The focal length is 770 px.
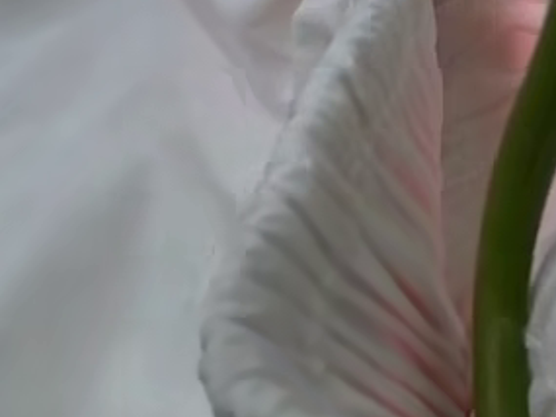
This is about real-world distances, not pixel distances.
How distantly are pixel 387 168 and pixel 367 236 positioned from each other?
0.014 metres

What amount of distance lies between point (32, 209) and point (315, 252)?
12.6 centimetres

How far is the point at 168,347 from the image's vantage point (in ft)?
0.589

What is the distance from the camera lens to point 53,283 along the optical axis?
192 millimetres

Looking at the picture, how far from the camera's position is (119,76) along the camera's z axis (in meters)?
0.222

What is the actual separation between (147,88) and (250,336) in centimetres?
13.8

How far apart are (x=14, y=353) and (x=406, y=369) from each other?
0.120 meters

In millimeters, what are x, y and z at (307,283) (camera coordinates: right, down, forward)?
(4, 9, 96)

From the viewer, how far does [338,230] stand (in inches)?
4.00

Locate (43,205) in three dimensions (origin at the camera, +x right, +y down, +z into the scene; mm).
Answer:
(-58, 0, 204)

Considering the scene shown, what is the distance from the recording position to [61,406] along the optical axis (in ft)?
0.589

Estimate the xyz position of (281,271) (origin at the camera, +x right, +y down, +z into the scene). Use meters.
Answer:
(0.001, 0.008, 0.095)

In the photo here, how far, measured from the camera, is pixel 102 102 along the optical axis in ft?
0.720

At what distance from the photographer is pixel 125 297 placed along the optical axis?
18.8cm

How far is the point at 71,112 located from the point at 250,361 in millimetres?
149

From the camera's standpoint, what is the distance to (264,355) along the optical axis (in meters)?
0.090

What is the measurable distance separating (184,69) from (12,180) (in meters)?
0.054

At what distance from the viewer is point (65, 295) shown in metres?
0.191
